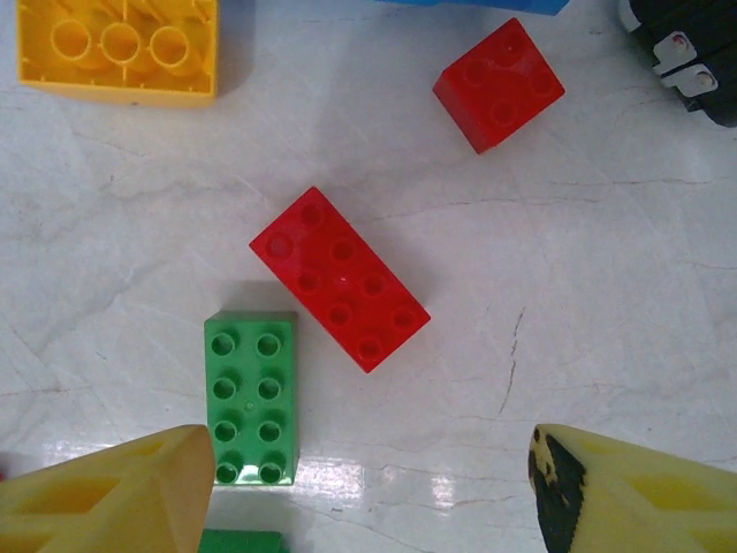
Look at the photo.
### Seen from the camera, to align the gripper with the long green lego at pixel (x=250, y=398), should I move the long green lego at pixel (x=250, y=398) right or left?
Right.

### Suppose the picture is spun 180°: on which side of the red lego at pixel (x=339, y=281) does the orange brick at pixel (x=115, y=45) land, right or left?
Right.

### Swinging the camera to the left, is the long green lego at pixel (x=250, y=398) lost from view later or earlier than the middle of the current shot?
Later.

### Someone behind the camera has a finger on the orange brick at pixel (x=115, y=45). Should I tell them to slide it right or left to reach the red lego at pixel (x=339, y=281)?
Right.

